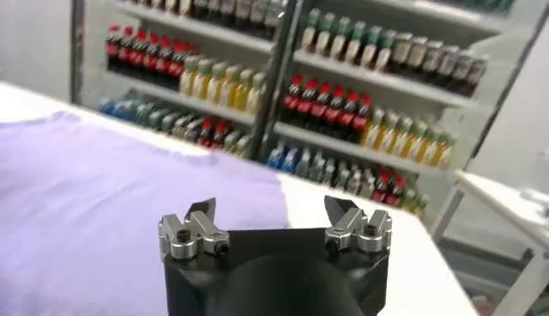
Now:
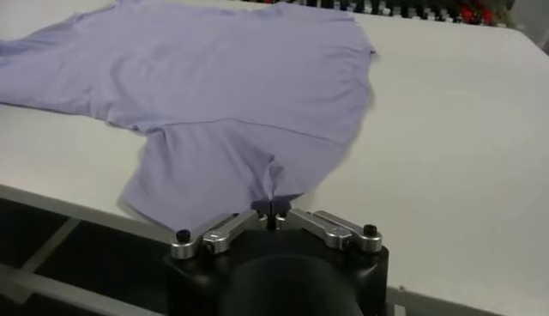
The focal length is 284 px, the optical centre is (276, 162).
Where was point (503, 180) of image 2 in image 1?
out of view
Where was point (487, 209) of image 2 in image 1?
out of view
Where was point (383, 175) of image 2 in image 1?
out of view
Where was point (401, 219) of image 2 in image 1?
out of view
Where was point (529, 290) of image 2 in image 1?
out of view
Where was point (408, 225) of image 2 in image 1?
out of view
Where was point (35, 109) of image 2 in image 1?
out of view
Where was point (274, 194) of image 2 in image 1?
out of view
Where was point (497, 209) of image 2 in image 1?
out of view
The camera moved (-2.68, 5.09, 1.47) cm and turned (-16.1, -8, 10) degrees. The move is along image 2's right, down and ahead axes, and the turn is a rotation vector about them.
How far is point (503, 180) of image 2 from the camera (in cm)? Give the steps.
Same point in image 1: out of view, so can't triangulate
Depth by eye: about 26.9 cm
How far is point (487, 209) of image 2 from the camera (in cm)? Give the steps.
Same point in image 1: out of view, so can't triangulate
Depth by eye: about 24.5 cm
